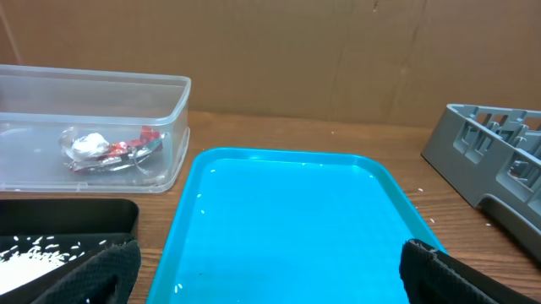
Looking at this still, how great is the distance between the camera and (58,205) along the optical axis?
10.77 inches

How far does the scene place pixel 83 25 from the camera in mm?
507

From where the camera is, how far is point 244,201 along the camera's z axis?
1.186ft

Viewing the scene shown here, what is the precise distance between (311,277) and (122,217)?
0.206 m

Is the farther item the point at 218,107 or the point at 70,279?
the point at 218,107

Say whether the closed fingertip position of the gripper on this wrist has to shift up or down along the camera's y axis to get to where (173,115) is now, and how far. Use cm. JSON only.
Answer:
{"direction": "up", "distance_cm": 7.7}

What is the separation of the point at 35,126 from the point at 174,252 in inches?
8.00

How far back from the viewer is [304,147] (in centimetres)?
51.1

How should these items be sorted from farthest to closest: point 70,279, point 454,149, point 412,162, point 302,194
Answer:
point 412,162
point 454,149
point 302,194
point 70,279

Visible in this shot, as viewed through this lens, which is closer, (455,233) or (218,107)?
(455,233)

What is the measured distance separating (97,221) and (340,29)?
0.510 m

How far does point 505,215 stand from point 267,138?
14.80 inches

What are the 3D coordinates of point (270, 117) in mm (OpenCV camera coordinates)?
(-3, -77, 610)

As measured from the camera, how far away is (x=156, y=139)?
1.055ft

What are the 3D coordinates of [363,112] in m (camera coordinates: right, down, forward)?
(0.209, -0.091, 0.627)

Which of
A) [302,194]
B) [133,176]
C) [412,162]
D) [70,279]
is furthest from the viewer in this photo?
[412,162]

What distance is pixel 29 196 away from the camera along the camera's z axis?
330 millimetres

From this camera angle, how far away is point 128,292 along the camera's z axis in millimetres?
89

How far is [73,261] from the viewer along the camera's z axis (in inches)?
2.77

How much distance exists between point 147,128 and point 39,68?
10.70 inches

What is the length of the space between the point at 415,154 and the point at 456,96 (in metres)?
0.210

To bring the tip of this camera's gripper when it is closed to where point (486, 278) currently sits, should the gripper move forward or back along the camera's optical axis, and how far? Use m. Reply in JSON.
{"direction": "back", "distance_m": 0.029}

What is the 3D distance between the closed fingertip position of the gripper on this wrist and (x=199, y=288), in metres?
0.193

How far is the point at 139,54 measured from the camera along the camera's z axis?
538mm

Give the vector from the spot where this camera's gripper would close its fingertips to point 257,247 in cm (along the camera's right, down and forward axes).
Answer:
(-1.4, 7.0, 20.4)

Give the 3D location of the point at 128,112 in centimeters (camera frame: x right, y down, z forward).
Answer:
(-24.4, -6.8, 46.8)

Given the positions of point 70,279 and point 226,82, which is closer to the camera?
point 70,279
